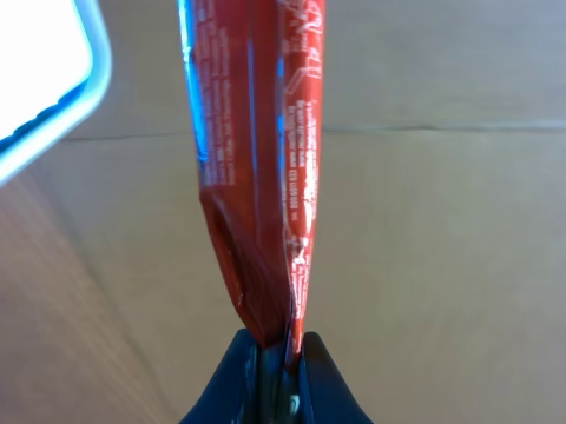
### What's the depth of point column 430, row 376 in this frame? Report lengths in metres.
0.471

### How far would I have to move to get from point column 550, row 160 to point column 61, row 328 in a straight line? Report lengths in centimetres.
34.3

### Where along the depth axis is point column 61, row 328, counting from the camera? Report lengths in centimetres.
24.9

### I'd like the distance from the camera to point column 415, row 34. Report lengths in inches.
7.7

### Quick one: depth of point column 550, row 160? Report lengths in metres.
0.254

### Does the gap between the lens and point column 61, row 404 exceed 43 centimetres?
no

